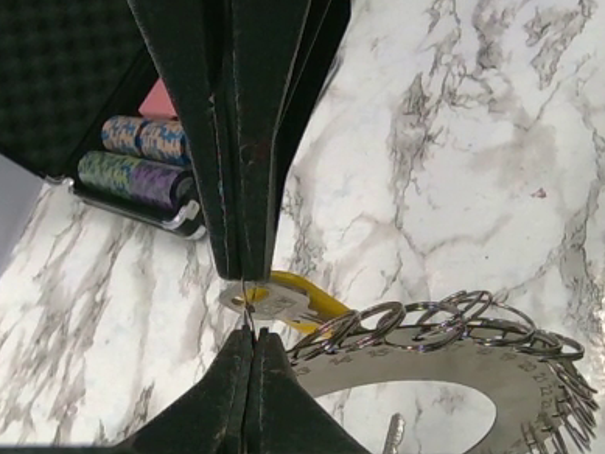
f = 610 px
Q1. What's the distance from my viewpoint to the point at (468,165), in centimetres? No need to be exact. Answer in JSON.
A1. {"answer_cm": 40}

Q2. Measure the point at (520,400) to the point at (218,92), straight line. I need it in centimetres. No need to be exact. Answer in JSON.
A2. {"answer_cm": 15}

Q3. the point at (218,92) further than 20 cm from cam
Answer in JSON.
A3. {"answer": false}

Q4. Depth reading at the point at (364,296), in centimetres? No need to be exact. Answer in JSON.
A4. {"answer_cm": 39}

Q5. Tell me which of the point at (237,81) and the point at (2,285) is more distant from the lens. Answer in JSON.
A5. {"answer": "point at (2,285)"}

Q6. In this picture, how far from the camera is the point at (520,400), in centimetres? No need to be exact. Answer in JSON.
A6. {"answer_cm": 20}

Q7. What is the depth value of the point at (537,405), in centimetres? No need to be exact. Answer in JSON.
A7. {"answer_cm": 20}

